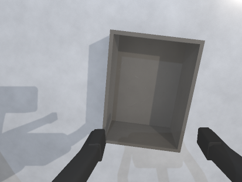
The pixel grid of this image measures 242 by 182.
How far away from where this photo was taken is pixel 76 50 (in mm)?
284

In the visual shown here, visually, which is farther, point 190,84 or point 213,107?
point 213,107

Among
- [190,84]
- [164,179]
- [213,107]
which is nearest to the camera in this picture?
[190,84]

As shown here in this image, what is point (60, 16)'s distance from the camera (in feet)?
0.891

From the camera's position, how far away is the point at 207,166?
322mm

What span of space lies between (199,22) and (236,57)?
0.082 meters

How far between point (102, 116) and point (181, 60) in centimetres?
16.7

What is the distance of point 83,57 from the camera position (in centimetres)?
28.7

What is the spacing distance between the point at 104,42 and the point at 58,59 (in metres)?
0.084

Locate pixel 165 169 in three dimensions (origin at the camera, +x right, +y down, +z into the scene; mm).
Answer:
(86, 151, 333)

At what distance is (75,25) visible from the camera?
0.273 meters

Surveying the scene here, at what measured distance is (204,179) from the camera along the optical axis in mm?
331

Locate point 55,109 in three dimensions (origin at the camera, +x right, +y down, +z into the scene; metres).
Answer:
(-0.118, 0.034, 0.320)

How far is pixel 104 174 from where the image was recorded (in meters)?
0.351

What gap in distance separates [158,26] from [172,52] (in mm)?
47

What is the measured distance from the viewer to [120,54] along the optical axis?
0.904 feet

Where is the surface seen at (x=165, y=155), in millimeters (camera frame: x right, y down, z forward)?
(84, 122, 324)

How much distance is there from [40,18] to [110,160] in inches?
10.94

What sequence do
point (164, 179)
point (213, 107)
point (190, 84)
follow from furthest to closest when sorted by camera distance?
point (164, 179)
point (213, 107)
point (190, 84)

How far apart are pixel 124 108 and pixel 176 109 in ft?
0.289

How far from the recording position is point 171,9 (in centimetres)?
25.1

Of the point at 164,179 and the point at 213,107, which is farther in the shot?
the point at 164,179
